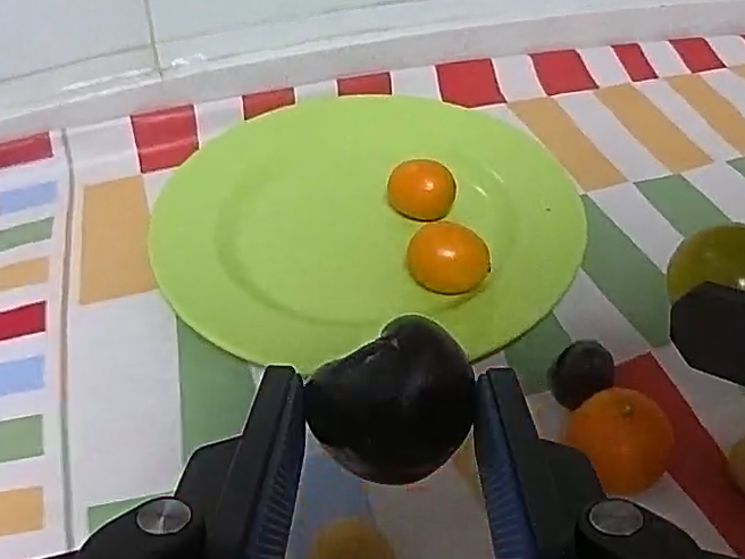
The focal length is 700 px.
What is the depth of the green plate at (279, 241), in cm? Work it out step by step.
Physical size ≈ 21.7 cm
Edges: (149, 250), (583, 212)
Apparent size = sqrt((583 - 149)^2 + (250 - 212)^2) = 436 px
Depth = focal length * physical size / apparent size = 700 * 21.7 / 436 = 34.8 cm
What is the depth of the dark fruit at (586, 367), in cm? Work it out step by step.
Physical size ≈ 2.8 cm
Edges: (551, 389), (610, 353)
Apparent size = sqrt((610 - 551)^2 + (389 - 353)^2) = 69 px
Depth = focal length * physical size / apparent size = 700 * 2.8 / 69 = 28.4 cm
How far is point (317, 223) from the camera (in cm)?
35.9
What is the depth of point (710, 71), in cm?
51.1
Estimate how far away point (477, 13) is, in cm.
48.0
